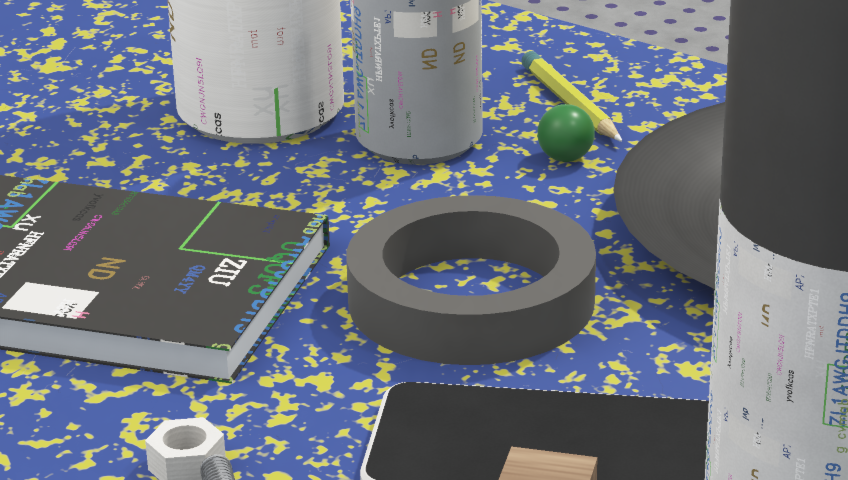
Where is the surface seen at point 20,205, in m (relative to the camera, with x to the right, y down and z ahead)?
(-0.185, -0.016, 0.948)

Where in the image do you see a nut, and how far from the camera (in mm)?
(182, 448), 793 mm

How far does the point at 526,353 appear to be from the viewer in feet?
2.79

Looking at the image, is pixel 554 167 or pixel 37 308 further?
pixel 554 167

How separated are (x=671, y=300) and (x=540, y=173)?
0.445 ft

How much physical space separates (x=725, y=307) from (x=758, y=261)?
0.095 ft

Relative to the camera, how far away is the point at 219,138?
3.417 ft

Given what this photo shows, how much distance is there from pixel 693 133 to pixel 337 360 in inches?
9.62

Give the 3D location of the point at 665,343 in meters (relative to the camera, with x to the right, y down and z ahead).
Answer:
(0.101, 0.043, 0.861)

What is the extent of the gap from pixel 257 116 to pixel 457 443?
29.6cm

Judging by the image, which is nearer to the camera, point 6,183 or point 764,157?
point 764,157

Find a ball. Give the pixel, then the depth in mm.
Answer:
(565, 133), 996 mm

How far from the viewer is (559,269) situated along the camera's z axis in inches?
34.21

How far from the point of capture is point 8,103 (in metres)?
1.09

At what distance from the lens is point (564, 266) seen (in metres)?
0.87

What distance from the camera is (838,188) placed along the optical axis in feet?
1.92

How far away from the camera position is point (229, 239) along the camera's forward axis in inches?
36.02

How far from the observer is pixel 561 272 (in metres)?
0.87

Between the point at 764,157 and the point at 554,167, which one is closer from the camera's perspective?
the point at 764,157
